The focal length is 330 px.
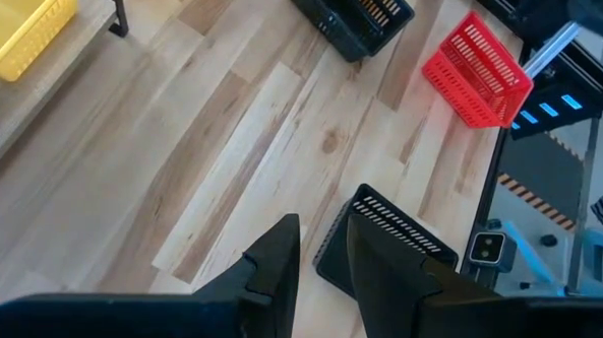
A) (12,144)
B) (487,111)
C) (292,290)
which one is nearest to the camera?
(292,290)

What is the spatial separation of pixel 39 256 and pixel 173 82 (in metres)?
0.210

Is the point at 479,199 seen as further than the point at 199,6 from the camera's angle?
Yes

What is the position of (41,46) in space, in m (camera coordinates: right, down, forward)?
(-0.217, -0.103, 0.272)

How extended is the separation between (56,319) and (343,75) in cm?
44.7

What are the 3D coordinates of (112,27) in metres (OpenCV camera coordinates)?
(-0.202, -0.151, 0.348)

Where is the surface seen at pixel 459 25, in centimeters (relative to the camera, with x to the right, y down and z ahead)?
(23.1, -21.0, 48.3)

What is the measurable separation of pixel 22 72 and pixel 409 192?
17.12 inches

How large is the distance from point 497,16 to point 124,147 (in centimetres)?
65.4

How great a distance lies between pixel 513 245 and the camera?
1.408 ft

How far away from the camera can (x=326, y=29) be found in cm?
42.9

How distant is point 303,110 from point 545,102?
1.965 feet

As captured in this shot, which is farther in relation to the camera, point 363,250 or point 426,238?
point 426,238

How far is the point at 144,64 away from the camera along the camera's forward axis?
35.6 centimetres

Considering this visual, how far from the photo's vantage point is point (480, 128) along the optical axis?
20.72 inches

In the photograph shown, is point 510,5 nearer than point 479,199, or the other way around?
point 479,199

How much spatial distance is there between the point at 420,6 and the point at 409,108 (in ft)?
0.611

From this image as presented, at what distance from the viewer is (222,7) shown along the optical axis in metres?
0.404

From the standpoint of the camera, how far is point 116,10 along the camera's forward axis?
0.316 m

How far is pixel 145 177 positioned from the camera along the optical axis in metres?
0.333

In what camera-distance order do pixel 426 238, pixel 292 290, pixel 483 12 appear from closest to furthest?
pixel 292 290 < pixel 426 238 < pixel 483 12

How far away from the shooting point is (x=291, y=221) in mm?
98

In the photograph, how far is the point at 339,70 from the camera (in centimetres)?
44.8
